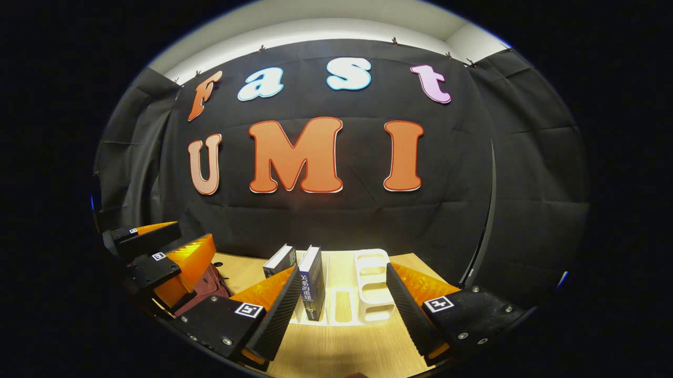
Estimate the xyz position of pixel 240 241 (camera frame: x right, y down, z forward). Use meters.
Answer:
(-0.445, 0.250, 0.645)

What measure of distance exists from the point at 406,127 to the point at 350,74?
332mm

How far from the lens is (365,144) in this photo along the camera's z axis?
1.759ft

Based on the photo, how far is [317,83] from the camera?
50.5cm

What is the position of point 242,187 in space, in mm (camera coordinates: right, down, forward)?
(-364, -26, 567)

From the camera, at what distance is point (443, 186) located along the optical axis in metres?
0.58

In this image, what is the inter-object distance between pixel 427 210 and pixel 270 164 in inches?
25.02

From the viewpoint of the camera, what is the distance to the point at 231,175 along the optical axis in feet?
1.81

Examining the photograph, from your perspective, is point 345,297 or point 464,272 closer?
point 345,297

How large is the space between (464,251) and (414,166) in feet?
2.08

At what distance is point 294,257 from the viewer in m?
0.42

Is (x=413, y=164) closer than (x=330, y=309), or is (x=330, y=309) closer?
(x=330, y=309)

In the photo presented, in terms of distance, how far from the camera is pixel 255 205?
0.59m

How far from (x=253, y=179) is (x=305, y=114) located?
0.33m

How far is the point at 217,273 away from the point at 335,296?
42.8cm

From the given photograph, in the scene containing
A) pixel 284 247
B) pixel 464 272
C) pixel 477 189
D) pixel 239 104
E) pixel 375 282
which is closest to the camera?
pixel 375 282

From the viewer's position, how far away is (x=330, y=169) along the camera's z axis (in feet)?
1.81

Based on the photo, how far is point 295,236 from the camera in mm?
634

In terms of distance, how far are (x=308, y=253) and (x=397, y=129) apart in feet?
1.75

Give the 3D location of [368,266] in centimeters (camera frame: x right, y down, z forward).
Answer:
(8.5, 23.0, 41.7)

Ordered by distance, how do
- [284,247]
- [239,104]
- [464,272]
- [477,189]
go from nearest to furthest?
[284,247] < [239,104] < [477,189] < [464,272]

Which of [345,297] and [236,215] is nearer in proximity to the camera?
[345,297]

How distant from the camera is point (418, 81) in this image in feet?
1.64
